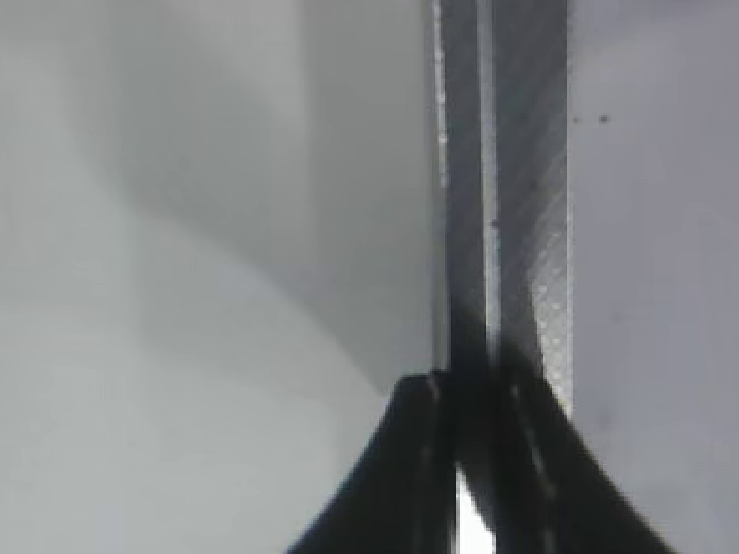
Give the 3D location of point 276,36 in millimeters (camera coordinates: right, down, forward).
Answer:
(-11, -28, 108)

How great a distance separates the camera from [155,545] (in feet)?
0.440

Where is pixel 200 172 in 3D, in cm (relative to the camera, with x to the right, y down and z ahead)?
(-2.0, -1.3, 11.4)

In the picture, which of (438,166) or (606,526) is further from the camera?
(438,166)

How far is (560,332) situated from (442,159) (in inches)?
1.13

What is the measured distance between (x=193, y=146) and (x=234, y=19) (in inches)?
0.63

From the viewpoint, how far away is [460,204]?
11.8 cm

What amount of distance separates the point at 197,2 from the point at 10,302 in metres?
0.044

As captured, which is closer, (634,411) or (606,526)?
(606,526)

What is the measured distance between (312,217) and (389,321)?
17 millimetres

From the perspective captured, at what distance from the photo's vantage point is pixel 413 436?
10.0cm

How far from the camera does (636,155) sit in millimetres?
114

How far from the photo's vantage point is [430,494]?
91 mm

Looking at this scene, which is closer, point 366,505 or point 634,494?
point 366,505

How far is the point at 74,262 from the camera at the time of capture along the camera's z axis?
11.9 cm

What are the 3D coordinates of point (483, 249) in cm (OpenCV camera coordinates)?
(1.5, -0.4, 12.0)

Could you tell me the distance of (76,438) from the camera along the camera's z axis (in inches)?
5.03

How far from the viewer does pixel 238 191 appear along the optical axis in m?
0.115

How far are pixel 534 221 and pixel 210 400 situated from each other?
4.8 cm

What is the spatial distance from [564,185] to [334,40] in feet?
0.113

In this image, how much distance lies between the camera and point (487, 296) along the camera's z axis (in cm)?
12.2
